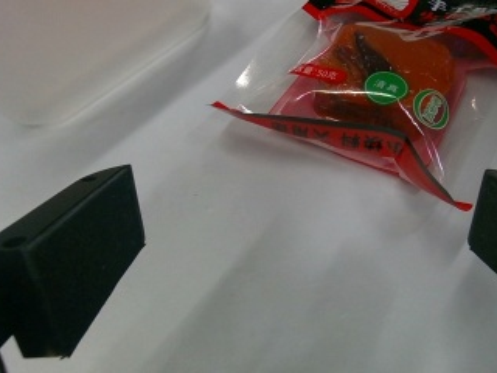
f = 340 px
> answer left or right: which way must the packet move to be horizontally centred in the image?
left
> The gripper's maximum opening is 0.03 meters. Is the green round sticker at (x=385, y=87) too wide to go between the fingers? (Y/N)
N
